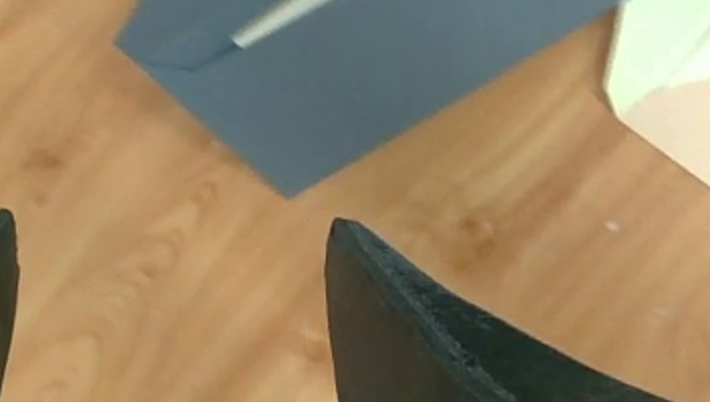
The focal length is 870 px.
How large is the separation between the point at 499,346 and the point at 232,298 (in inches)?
13.53

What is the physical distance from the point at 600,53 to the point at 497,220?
8.6 centimetres

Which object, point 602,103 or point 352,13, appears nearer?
point 352,13

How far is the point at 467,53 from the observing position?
0.379 metres

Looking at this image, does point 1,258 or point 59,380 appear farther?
point 59,380

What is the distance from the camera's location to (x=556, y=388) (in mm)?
87

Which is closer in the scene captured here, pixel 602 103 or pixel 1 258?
pixel 1 258

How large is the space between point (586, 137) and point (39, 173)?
0.895 feet

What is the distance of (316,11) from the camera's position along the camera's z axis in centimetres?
34.6

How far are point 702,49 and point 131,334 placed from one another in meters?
0.295

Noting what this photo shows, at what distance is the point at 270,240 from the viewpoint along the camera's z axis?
0.430 m

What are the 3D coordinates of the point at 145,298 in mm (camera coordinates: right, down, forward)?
(-107, 50, 440)

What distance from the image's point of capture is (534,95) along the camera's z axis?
411 millimetres

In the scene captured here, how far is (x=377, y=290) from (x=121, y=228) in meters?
0.349

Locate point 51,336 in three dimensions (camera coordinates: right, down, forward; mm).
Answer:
(-161, 73, 448)

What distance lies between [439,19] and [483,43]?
0.083 ft

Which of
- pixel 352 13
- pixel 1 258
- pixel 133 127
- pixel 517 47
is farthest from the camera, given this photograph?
pixel 133 127

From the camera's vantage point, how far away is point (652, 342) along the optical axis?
0.404m

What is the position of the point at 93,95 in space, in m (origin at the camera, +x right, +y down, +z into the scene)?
(-0.139, -0.056, 0.445)

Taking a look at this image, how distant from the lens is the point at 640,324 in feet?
1.326

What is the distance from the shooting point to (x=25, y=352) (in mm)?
450

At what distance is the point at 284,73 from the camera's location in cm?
36.4

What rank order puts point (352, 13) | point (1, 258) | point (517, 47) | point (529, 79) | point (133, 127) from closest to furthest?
point (1, 258)
point (352, 13)
point (517, 47)
point (529, 79)
point (133, 127)
